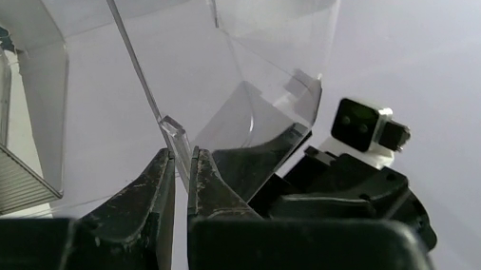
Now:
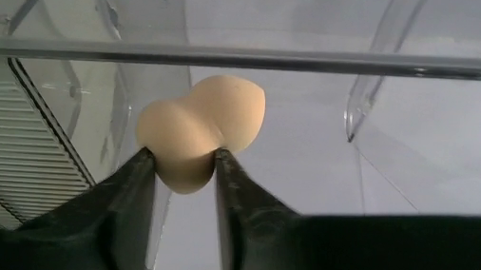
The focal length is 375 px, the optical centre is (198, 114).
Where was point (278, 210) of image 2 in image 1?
on the gripper
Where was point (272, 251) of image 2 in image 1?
on the gripper
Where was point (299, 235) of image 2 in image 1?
on the gripper
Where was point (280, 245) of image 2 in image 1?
on the gripper
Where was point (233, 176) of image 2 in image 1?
on the gripper
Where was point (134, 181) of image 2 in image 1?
on the gripper
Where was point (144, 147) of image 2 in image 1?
on the gripper
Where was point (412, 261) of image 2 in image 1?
on the gripper
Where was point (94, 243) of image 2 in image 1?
on the gripper
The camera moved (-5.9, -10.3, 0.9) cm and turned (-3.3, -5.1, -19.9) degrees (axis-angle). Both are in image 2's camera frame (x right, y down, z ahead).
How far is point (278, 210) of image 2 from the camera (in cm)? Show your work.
Same point in image 1: it moves with the camera, so can't triangulate
Estimated depth ~ 8.3 cm
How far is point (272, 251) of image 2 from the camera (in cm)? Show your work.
Same point in image 1: it moves with the camera, so can't triangulate
Estimated depth ~ 4.1 cm
